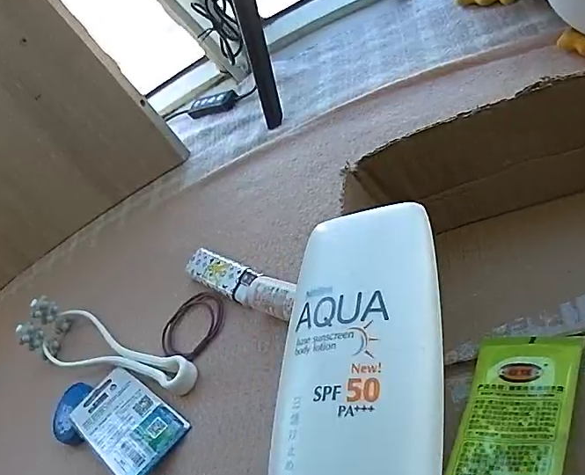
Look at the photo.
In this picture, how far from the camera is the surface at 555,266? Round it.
23cm
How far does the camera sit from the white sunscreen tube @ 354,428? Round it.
11cm
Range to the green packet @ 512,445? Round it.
17cm
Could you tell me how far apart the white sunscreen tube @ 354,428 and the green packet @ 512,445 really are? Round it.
9cm
